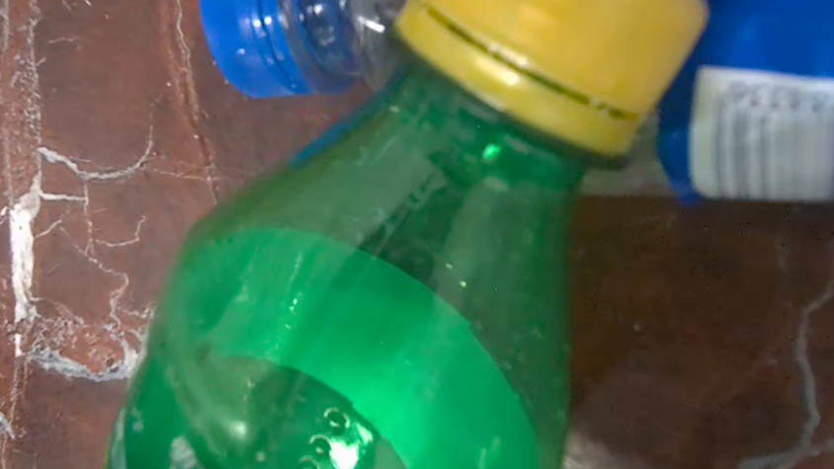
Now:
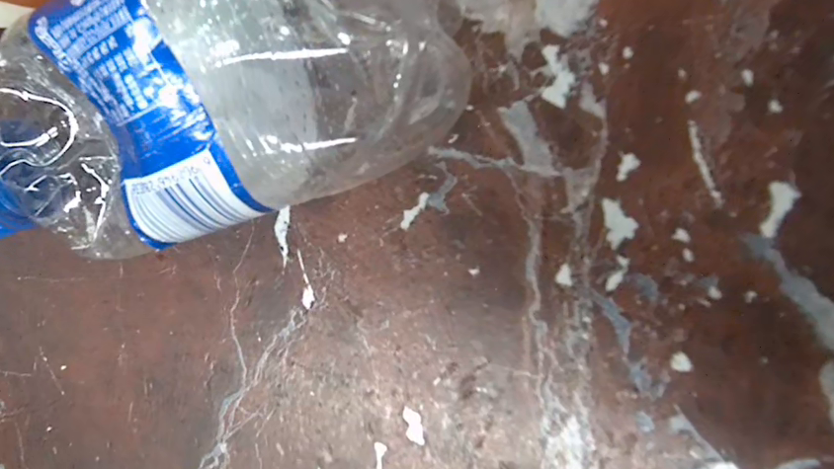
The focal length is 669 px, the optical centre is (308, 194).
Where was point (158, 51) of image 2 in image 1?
out of view
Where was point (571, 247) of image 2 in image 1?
out of view
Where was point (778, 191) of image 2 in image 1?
out of view
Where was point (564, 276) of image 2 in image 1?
out of view
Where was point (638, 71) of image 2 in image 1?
out of view
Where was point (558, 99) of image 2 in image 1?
out of view
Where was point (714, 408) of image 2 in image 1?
out of view
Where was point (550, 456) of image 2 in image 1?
out of view
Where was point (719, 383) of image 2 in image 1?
out of view
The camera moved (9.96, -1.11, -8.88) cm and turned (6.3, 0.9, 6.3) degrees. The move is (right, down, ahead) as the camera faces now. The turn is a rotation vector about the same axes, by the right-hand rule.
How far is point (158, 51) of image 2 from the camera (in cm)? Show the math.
In image 1: out of view, so can't triangulate
Depth by eye ≈ 13.2 cm
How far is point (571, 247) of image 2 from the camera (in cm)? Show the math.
In image 1: out of view, so can't triangulate
Depth by eye ≈ 14.6 cm
